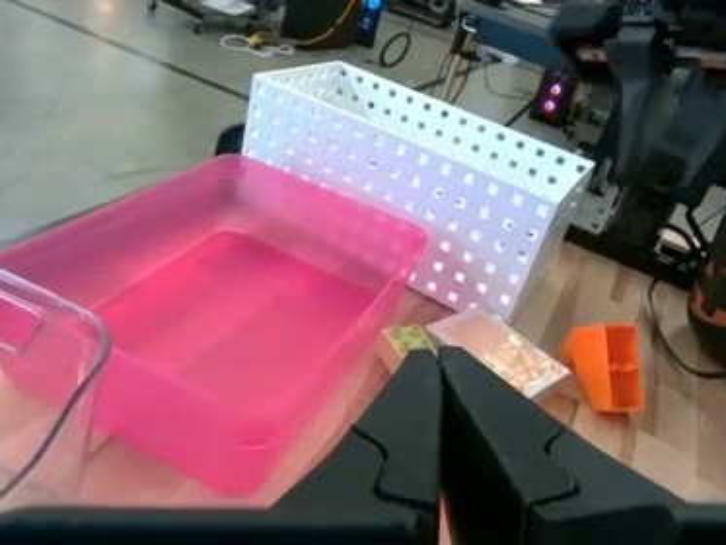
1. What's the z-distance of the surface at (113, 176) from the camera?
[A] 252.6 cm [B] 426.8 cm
A
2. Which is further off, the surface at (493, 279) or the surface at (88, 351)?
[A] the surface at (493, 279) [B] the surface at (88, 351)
A
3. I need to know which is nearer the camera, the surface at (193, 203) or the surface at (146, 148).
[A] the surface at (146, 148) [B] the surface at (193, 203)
B
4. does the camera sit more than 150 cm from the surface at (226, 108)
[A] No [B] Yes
B
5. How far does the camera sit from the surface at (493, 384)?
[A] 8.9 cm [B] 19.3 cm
A
